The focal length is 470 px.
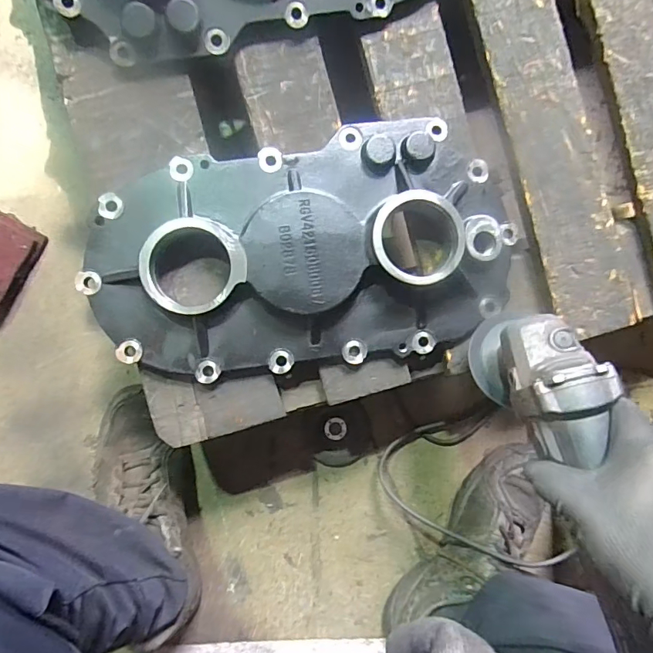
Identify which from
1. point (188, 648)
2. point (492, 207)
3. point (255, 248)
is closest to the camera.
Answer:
point (255, 248)

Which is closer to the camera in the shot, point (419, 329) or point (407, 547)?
point (419, 329)

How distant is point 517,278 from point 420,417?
22.1cm

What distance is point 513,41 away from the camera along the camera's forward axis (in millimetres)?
481

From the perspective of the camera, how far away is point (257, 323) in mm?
447

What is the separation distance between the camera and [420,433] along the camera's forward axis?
600mm

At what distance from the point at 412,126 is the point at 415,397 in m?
0.330

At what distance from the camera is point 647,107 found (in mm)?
491

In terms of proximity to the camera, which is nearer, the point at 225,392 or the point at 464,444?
the point at 225,392

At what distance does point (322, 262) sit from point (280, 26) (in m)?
0.237

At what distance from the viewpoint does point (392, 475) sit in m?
0.612

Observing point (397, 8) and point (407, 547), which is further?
point (407, 547)

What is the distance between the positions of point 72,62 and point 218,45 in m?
0.138

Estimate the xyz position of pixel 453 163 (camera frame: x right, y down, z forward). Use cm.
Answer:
(12.6, -16.2, 46.6)

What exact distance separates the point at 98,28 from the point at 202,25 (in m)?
0.093

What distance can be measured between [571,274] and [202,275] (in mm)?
376

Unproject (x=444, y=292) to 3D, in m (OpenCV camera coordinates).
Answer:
(0.116, -0.034, 0.458)

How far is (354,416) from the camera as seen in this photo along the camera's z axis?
60.9cm

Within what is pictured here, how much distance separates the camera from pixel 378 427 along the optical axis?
2.013 feet

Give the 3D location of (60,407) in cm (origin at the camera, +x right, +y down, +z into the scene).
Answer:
(-33.2, 10.1, 58.5)

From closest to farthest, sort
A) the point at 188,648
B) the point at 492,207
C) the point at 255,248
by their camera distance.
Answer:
the point at 255,248
the point at 492,207
the point at 188,648

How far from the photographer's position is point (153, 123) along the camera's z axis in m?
0.451

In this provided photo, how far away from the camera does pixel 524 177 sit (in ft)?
1.584
